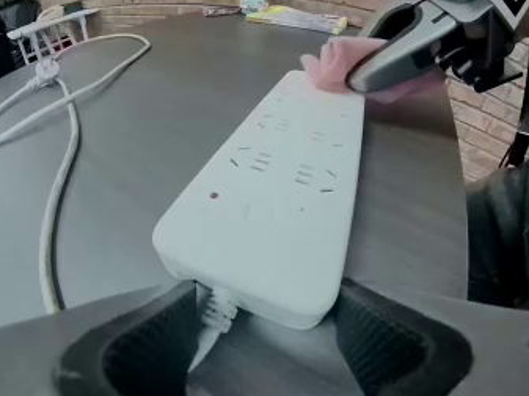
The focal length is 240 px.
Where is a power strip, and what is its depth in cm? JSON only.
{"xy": [259, 227], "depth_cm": 9.9}
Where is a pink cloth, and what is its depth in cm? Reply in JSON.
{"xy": [330, 69], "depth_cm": 19.4}
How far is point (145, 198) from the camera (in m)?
0.15
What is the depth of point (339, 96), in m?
0.21
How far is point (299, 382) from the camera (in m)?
0.08
